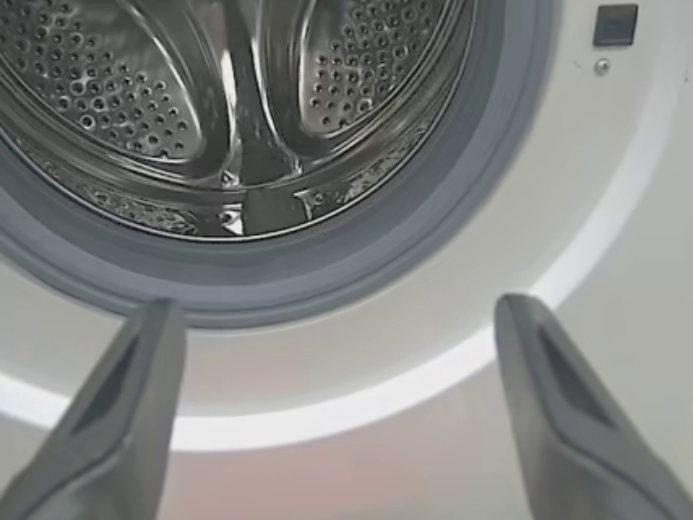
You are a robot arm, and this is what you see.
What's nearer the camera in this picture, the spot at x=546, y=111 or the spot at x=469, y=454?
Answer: spot at x=546, y=111
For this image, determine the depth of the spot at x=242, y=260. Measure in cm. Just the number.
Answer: 45.4
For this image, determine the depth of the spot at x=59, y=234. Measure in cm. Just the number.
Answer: 41.5
